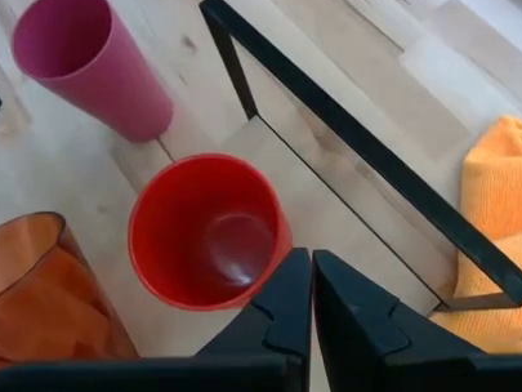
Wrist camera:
- In a left-right mirrored copy of the photo, which side of the orange-red cup near x=209, y=234 is the magenta cup near x=77, y=54 on, left or right?
- Right
- Should I tell a person facing the camera to turn to their left from the orange-red cup near x=209, y=234 to find the magenta cup near x=77, y=54?
- No
- A scanner reads this picture one horizontal line at a time, beginning with the bottom line. Which of the orange-red cup near x=209, y=234 or the magenta cup near x=77, y=54 does it reach first?
- The orange-red cup
